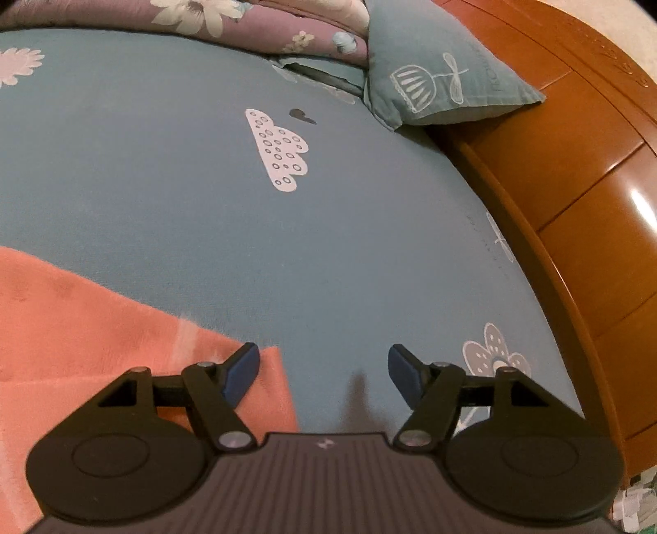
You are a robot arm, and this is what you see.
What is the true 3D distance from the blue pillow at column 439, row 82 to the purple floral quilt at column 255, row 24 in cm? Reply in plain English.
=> My estimate is 36.2 cm.
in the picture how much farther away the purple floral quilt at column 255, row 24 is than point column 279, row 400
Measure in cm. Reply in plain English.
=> It's 23.7 cm deeper.
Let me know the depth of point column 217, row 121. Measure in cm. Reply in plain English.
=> Around 26.4 cm.
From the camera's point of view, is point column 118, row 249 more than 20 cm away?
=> no
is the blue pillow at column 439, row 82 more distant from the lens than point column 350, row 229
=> yes
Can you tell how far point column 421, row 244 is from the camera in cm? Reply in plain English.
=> I'd estimate 34.8 cm.
